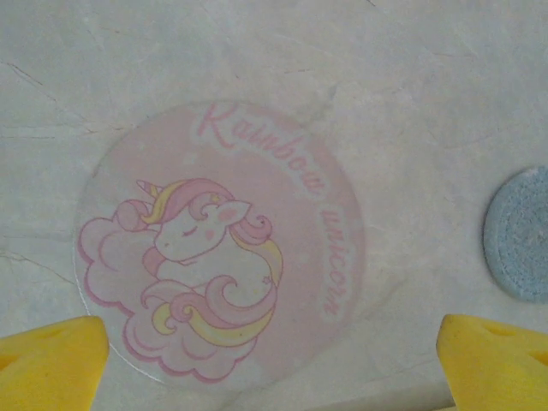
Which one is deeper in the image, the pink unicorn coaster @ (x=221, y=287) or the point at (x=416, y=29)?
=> point at (x=416, y=29)
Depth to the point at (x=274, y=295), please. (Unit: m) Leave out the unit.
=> 0.216
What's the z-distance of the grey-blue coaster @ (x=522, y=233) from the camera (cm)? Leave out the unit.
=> 25.4
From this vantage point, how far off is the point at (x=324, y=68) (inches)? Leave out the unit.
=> 8.9
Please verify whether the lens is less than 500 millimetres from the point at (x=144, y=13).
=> yes
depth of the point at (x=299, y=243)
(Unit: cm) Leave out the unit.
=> 22.0
